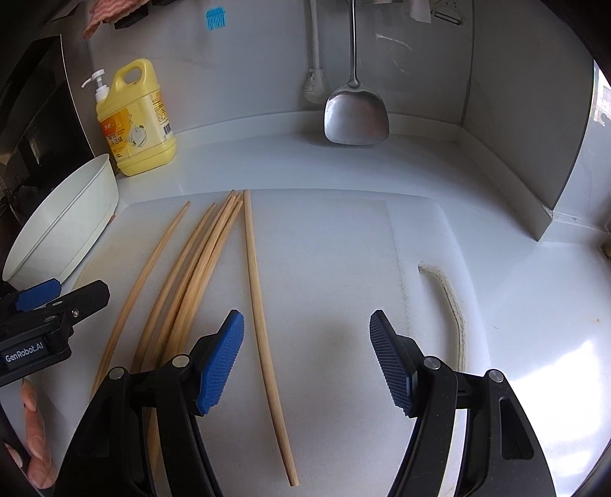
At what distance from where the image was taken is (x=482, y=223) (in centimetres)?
20.0

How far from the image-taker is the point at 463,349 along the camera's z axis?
118 mm

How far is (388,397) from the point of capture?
0.349 ft

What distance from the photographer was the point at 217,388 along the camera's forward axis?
0.252ft

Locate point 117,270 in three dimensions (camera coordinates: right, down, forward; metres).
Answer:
(-0.188, 0.009, 0.177)

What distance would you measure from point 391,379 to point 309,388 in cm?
5.1

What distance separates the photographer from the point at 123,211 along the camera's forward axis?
9.74 inches

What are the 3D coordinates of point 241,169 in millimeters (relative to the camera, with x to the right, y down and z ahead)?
(-88, -122, 288)

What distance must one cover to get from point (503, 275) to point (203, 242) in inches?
10.46

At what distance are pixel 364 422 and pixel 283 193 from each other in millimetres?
202

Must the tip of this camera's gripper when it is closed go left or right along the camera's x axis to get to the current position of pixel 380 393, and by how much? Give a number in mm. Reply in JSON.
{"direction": "right", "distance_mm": 38}

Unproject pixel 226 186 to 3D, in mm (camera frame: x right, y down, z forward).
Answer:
(-97, -90, 262)

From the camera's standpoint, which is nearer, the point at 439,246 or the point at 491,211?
the point at 439,246

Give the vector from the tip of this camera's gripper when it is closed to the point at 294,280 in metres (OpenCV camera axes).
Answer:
(-0.010, -0.023, 0.029)

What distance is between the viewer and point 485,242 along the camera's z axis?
0.183 meters

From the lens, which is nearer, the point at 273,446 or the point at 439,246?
the point at 273,446

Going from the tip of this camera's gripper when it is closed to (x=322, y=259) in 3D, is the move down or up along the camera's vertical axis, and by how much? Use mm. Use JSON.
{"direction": "up", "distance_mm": 38}

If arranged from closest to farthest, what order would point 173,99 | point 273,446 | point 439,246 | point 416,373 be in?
point 416,373
point 273,446
point 439,246
point 173,99

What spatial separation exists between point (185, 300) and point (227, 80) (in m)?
0.377

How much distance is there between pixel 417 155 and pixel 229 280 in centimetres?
30.9

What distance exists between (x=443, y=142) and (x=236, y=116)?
38.4 centimetres

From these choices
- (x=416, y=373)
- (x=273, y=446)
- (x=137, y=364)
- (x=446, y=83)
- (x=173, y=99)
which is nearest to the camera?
(x=416, y=373)

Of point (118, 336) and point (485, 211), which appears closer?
point (118, 336)

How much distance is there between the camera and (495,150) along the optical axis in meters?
0.246

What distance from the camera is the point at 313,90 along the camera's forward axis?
304 mm

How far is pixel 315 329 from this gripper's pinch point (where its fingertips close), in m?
0.008

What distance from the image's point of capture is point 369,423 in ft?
0.323
